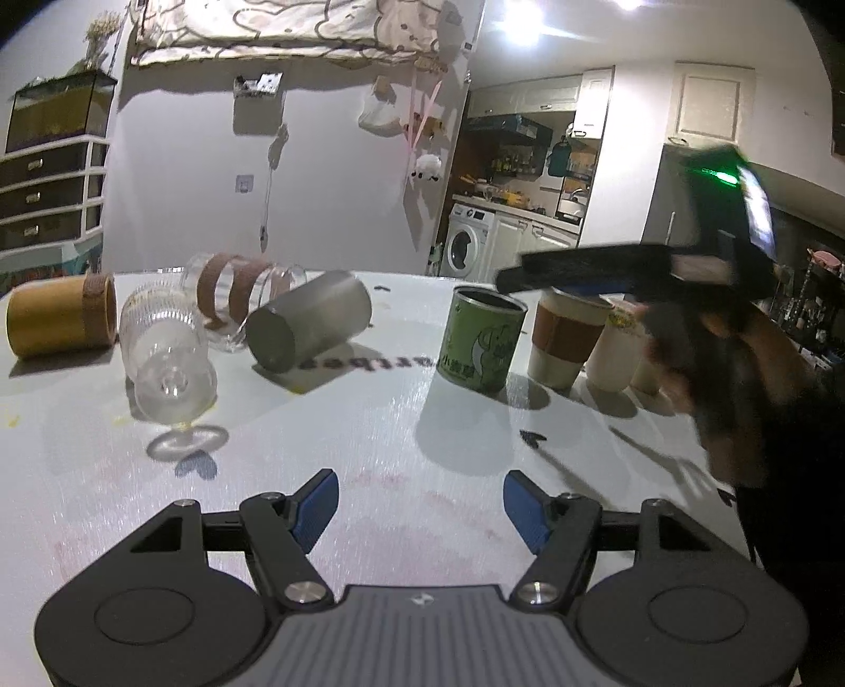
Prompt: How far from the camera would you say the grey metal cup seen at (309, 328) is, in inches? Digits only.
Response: 12.6

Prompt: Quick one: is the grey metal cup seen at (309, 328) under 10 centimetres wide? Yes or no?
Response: Yes

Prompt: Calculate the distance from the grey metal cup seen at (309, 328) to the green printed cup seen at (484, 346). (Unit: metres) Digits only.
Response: 0.154

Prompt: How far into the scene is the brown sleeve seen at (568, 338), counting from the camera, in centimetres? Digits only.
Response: 37.3

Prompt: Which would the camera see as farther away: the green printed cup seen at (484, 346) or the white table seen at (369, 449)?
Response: green printed cup

